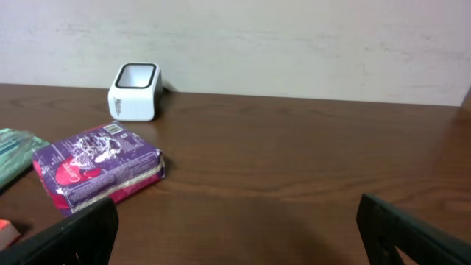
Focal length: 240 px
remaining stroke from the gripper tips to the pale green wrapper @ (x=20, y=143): 233 mm
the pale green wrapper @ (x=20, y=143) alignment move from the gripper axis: left by 313 mm, then down by 88 mm
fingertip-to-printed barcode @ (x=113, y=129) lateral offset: left by 178 mm
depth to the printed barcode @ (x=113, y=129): 350 mm
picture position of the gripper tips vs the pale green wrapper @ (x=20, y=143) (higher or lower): lower
